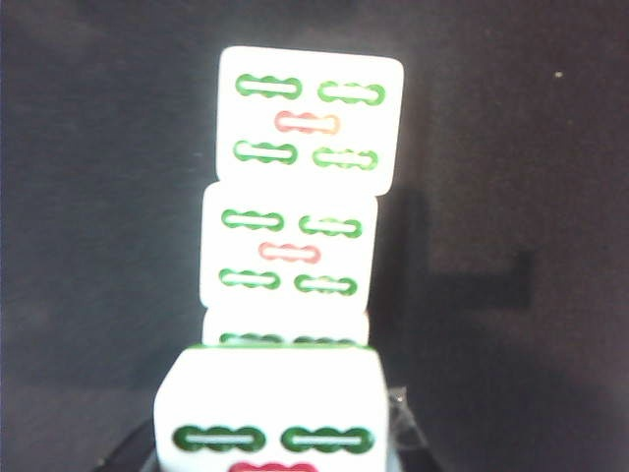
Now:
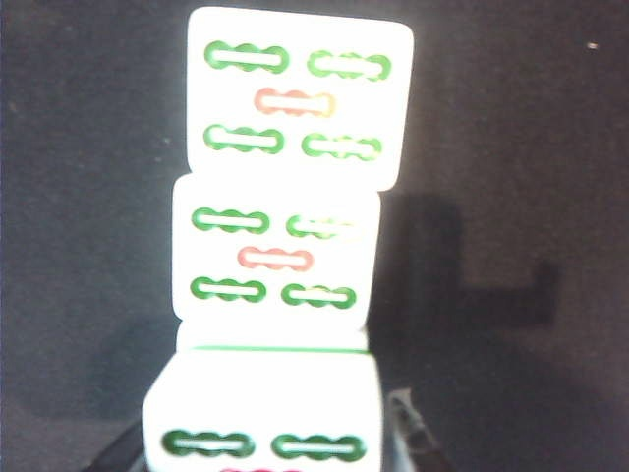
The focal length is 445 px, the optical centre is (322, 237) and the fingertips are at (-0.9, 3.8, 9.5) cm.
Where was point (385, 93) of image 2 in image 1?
[381, 115]
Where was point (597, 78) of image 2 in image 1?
[564, 101]
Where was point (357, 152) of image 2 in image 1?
[358, 163]
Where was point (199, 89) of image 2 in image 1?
[229, 113]
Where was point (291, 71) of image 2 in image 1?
[304, 97]
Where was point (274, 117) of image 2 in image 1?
[290, 134]
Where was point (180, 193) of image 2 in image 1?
[208, 198]
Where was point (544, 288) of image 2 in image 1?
[520, 278]
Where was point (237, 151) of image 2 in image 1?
[259, 162]
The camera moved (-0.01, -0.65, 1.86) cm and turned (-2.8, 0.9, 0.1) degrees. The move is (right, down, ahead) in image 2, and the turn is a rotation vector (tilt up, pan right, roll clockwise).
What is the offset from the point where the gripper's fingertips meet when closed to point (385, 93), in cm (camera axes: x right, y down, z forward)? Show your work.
Match in image 1: (381, 115)
Lens distortion: small
Without the rotation = (381, 115) rotated by (2.8, -0.9, -0.1) degrees = (374, 91)
Disparity in x = 374 − 385 = -11 px
Pixels from centre = 374 − 322 = 52 px
Depth = (focal length × move right − pixels from centre × move ahead) ÷ disparity = (445 × (-0.01) − 52 × 1.86) ÷ (-11) = (-4.45 − 96.72) ÷ (-11) = -101.17 ÷ (-11) = 9.2 cm
Right of the camera = (x − centre x) × depth ÷ focal length = (385 − 322) × 9.2 ÷ 445 = 1.3 cm
Down from the camera = (y − centre y) × depth ÷ focal length = (93 − 237) × 9.2 ÷ 445 = -3.0 cm
From the fingertips = (right, down, depth) − fingertips = (1.3, -3.0, 9.2) − (-0.9, 3.8, 9.5) = (2.2, -6.8, -0.3) cm
Would closing now pinch that exact spot? no
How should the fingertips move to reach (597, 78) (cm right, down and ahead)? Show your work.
Match in image 1: (564, 101)
Lens distortion: small
Without the rotation = (564, 101) rotated by (2.8, -0.9, -0.1) degrees = (559, 78)
Disparity in x = 559 − 597 = -38 px
Pixels from centre = 559 − 322 = 237 px
Depth = (focal length × move right − pixels from centre × move ahead) ÷ disparity = (445 × (-0.01) − 237 × 1.86) ÷ (-38) = (-4.45 − 440.82) ÷ (-38) = -445.27 ÷ (-38) = 11.7 cm
Right of the camera = (x − centre x) × depth ÷ focal length = (597 − 322) × 11.7 ÷ 445 = 7.2 cm
Down from the camera = (y − centre y) × depth ÷ focal length = (78 − 237) × 11.7 ÷ 445 = -4.2 cm
From the fingertips = (right, down, depth) − fingertips = (7.2, -4.2, 11.7) − (-0.9, 3.8, 9.5) = (8.1, -8.0, 2.2) cm
Would closing now pinch that exact spot? no
